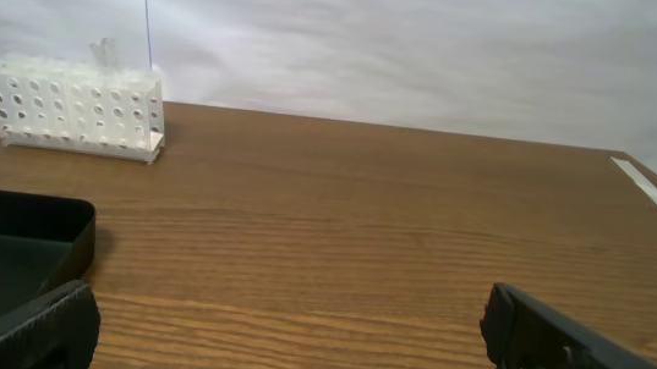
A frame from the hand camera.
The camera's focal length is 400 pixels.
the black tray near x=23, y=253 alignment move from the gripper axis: left by 22 cm, down by 13 cm
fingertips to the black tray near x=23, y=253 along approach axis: 18 cm
